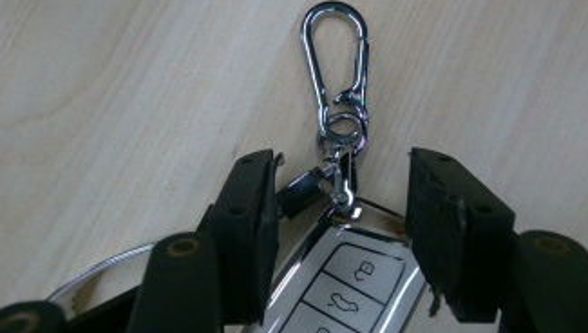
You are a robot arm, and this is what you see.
the point at <288, 285> or the point at <458, 207> in front ... point at <458, 207>
the point at <158, 160>–the chrome-edged car key fob at <339, 292> distance (centimetres) ... 6.9
depth reading for the point at <94, 225> (centimetres) ... 12.7
the chrome-edged car key fob at <339, 292> observed depth (centimetres) ... 10.9
point-to-point distance the chrome carabiner at <337, 62>–the point at <379, 87> (centimetres) ... 1.6
